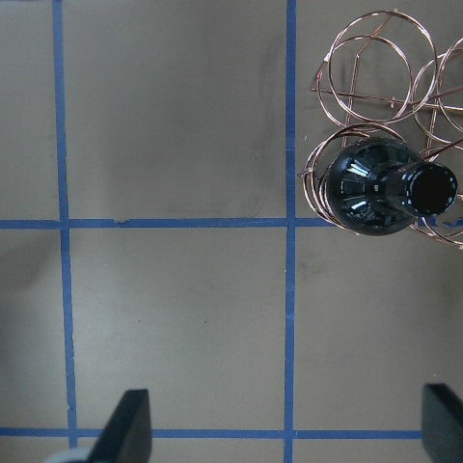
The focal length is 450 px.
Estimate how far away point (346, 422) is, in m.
0.501
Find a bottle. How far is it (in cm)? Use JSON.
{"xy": [381, 187], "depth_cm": 27.1}
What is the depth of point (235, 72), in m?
0.468
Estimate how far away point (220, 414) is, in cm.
50.3
